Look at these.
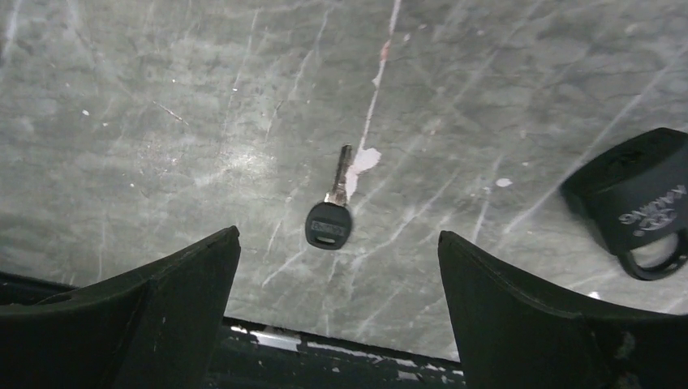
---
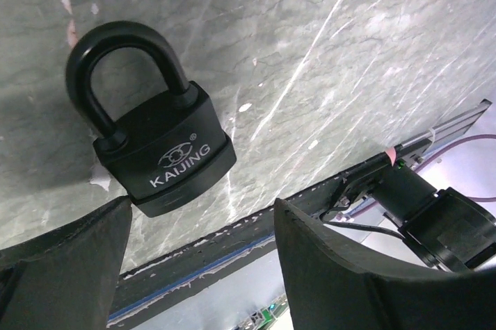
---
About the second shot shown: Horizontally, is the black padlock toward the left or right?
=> left
